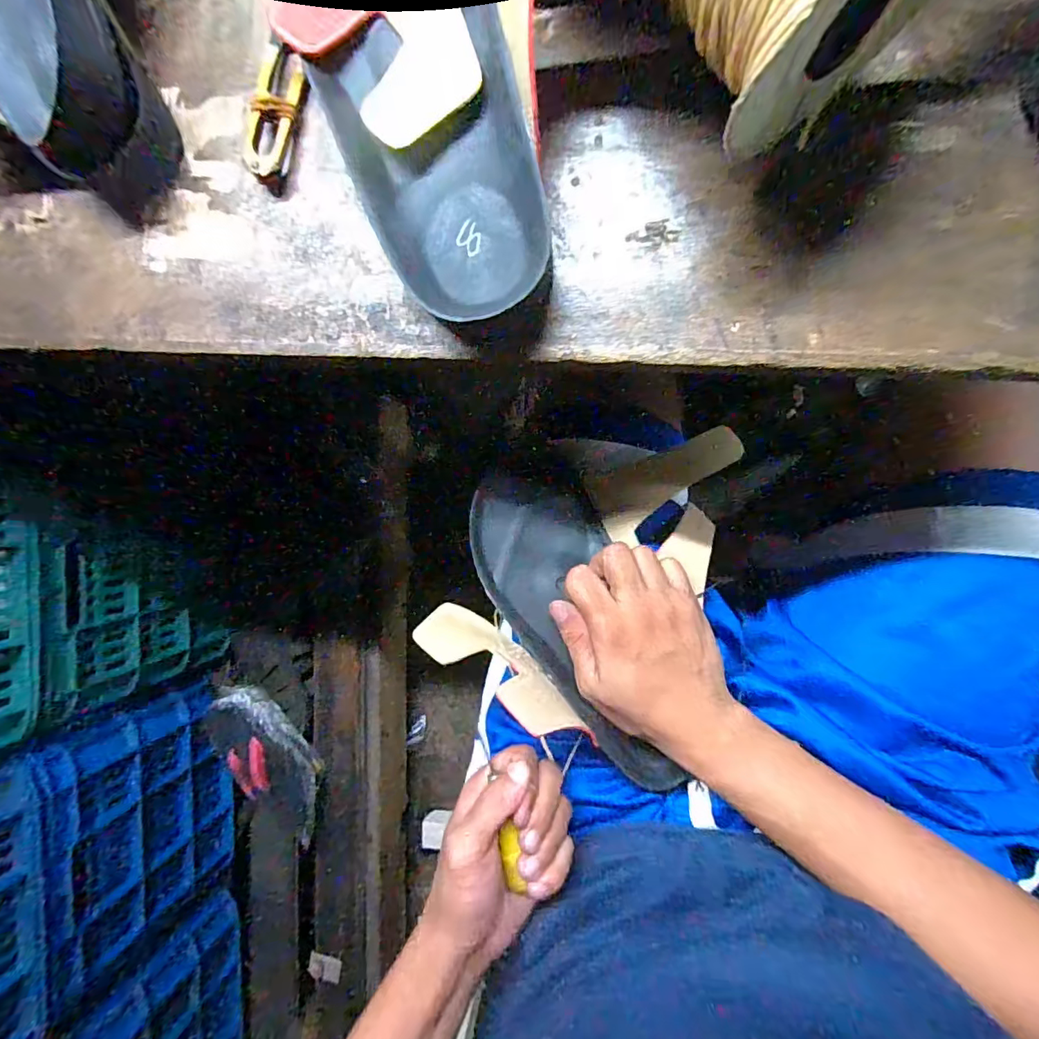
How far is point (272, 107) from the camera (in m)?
0.25
